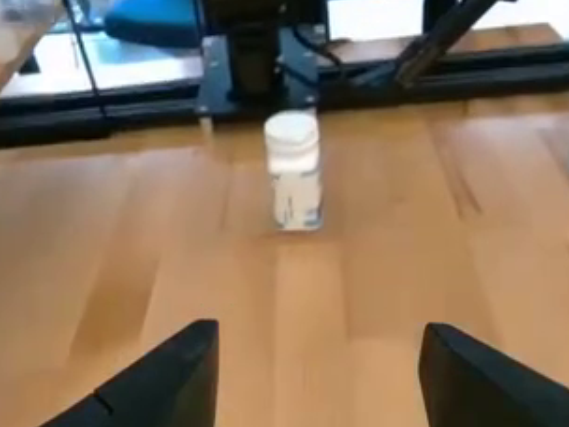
[INFO] point column 345, row 364 distance from lens: 37.6 cm
[INFO] depth at point column 504, row 8: 81.5 cm
[INFO] camera range gap point column 203, row 195 over point column 257, row 422: 19.1 cm
